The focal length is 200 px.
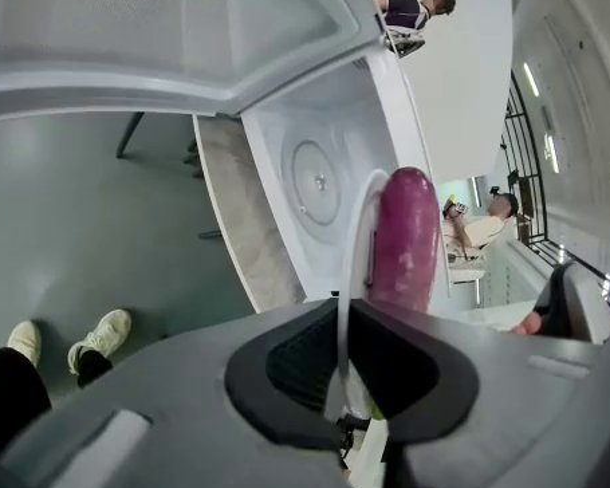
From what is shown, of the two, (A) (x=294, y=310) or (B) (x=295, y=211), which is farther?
(B) (x=295, y=211)

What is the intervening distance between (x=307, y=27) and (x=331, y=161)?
0.329m

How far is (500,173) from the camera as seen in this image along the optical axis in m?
2.949

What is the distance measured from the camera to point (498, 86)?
4.932 ft

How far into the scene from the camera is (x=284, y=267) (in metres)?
0.346

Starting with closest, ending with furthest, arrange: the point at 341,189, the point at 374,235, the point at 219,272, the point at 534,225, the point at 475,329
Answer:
1. the point at 475,329
2. the point at 374,235
3. the point at 341,189
4. the point at 219,272
5. the point at 534,225

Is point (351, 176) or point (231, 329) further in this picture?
point (351, 176)

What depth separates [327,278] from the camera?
32.8 centimetres

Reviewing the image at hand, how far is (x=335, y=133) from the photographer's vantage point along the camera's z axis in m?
0.451

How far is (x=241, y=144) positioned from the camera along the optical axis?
0.982 feet

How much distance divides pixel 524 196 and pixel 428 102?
3363mm

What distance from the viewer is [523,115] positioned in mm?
2260

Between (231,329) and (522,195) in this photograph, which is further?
(522,195)

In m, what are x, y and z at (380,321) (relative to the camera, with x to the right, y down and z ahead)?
(0.031, 0.034, 0.082)

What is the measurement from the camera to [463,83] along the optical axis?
68.62 inches

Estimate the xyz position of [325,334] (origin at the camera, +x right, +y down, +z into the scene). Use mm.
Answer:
(8, 44, 96)

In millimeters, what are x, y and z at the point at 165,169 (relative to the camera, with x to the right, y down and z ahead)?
(-632, -298, 804)

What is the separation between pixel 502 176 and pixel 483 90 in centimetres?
234.8

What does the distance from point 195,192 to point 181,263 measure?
0.328m

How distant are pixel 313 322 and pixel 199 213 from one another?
100.7 centimetres

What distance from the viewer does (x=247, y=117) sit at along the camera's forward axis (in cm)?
26.5

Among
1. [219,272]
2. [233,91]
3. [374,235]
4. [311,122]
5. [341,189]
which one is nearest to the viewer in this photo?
[374,235]

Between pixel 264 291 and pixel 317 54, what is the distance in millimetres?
318
